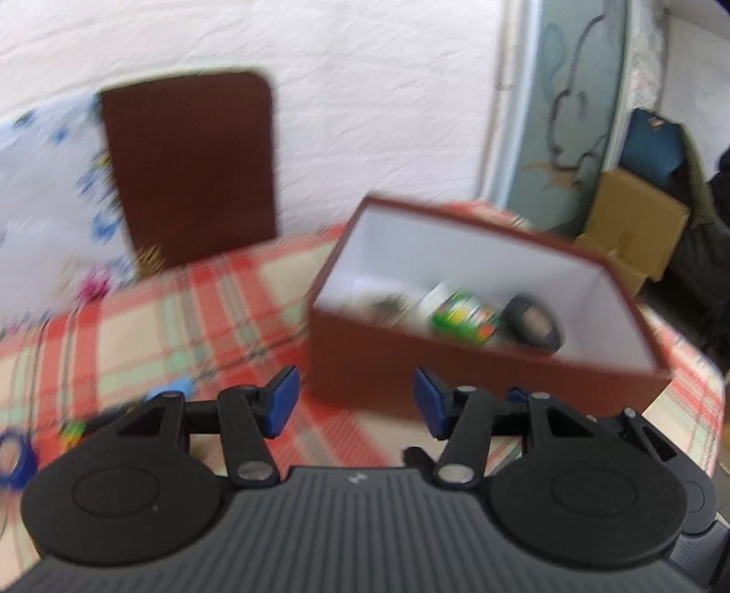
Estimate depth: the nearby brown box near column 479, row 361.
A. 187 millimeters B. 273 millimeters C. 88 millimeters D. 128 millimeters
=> A
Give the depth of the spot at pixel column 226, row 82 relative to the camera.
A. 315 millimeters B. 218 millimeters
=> A
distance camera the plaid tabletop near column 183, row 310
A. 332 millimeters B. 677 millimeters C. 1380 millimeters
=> A
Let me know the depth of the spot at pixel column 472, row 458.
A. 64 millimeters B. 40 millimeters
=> A
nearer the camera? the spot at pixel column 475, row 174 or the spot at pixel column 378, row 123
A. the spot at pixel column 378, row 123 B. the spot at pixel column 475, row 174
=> A
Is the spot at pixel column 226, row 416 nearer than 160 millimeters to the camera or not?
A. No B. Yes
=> B
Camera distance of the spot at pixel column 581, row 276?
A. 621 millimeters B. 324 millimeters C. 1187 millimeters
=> B
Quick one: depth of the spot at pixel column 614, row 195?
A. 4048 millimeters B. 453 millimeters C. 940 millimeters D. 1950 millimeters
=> C
